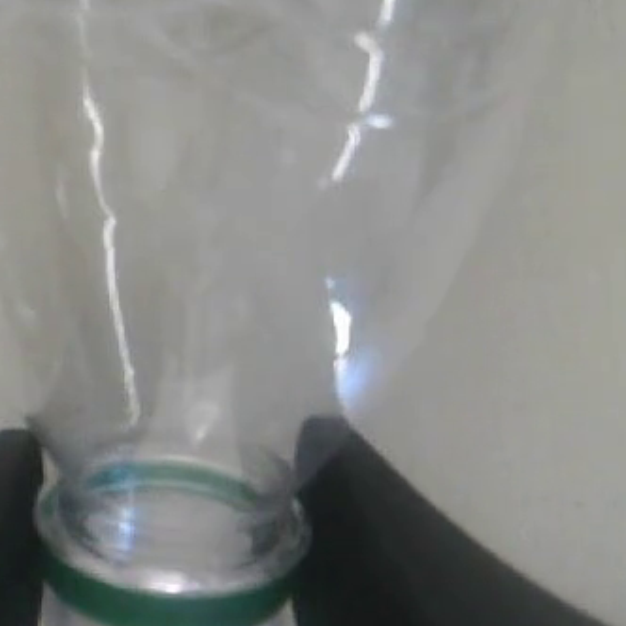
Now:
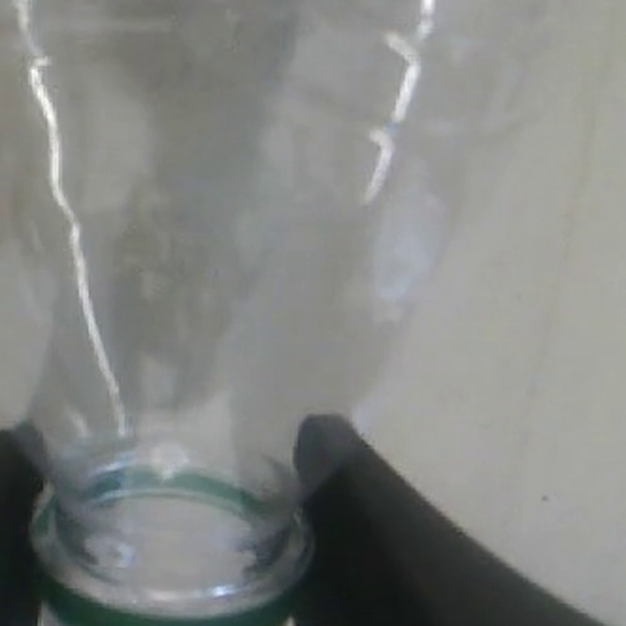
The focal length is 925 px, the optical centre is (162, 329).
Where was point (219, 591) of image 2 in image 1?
moved
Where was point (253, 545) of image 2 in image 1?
moved
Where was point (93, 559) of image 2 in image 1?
moved
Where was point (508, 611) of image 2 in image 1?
on the gripper
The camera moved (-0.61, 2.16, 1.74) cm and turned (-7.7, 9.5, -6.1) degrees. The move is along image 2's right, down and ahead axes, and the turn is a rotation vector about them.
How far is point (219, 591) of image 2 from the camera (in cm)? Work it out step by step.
In image 1: it moved, so can't triangulate
Depth ~ 10.4 cm
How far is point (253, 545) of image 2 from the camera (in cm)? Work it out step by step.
In image 1: it moved, so can't triangulate
Depth ~ 10.8 cm
